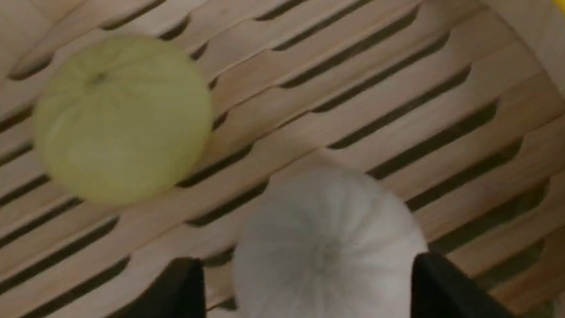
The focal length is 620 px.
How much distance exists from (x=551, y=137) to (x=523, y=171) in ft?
0.045

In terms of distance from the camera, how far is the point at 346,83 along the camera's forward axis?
0.677 feet

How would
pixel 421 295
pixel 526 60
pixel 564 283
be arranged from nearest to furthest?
pixel 421 295 → pixel 564 283 → pixel 526 60

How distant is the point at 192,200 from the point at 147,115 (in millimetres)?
32

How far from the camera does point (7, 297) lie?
0.205 metres

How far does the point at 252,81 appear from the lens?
21.2cm

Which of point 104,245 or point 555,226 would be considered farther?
point 104,245

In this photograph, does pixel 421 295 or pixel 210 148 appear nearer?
pixel 421 295

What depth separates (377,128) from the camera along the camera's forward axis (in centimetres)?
20.2

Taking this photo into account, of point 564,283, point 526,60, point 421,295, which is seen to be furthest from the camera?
point 526,60

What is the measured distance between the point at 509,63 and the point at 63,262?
0.516 ft

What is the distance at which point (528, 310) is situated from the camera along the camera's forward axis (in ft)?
0.572

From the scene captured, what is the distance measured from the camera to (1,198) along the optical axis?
217 mm

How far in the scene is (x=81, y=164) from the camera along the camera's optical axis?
18.8cm

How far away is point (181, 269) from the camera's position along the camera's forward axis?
108mm

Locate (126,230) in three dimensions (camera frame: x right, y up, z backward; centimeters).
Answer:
(-5.1, -2.3, -20.2)

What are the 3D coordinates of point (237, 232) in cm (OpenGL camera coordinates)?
(-1.4, -2.3, -19.6)

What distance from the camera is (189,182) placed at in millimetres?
208

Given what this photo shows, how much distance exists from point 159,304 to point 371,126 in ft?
0.401

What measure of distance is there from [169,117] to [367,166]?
6.4cm

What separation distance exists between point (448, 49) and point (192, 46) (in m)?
0.089

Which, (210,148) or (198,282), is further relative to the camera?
(210,148)

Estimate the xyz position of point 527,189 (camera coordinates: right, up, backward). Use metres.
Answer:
(0.072, -0.009, -0.184)
